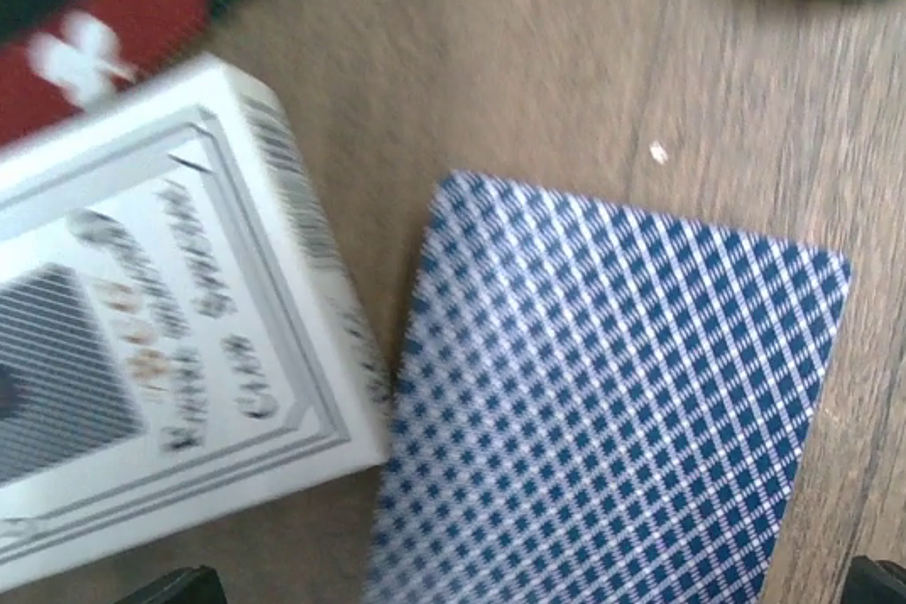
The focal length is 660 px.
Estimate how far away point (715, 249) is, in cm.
10.8
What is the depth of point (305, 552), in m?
0.128
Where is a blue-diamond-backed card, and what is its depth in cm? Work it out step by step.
Position in the image: (612, 374)
Opposite edges: (396, 422), (782, 507)
Apparent size = sqrt((782 - 396)^2 + (507 - 422)^2) = 395 px
True size: about 6.9 cm
Depth = focal length * true size / apparent size = 660 * 6.9 / 395 = 11.5 cm
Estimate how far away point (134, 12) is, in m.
0.111
